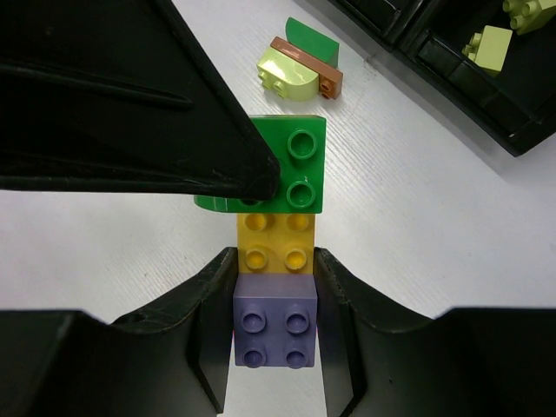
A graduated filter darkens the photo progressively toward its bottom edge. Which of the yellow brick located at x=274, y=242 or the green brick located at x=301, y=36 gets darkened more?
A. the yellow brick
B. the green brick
A
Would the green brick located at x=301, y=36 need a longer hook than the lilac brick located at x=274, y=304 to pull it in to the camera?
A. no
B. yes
B
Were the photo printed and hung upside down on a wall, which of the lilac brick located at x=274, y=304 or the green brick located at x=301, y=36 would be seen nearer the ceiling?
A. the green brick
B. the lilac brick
B
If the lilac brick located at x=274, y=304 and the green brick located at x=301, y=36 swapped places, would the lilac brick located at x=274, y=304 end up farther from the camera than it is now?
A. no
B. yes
B
